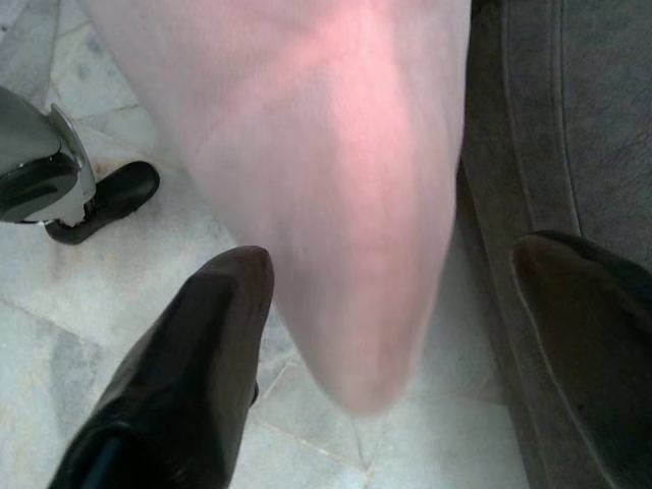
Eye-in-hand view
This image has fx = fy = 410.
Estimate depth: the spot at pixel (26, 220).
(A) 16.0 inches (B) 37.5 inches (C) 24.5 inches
A
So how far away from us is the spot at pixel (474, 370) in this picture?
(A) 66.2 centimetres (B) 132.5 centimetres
A
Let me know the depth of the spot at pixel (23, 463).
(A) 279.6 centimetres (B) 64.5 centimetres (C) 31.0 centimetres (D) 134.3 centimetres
B
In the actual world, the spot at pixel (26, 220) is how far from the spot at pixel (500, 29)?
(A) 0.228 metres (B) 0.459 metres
B
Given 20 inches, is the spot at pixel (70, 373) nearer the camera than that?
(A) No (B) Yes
A
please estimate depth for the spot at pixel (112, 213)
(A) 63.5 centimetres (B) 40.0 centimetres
A
